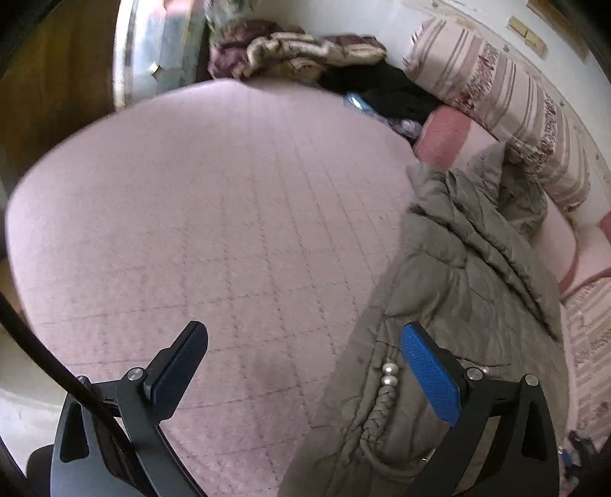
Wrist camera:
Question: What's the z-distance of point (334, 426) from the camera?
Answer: 0.115 m

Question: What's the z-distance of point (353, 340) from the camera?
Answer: 0.162 m

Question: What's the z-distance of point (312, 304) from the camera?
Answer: 0.191 m

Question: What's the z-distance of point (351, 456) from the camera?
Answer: 0.101 m

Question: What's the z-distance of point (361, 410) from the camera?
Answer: 0.122 m

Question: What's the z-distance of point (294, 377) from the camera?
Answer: 0.151 m

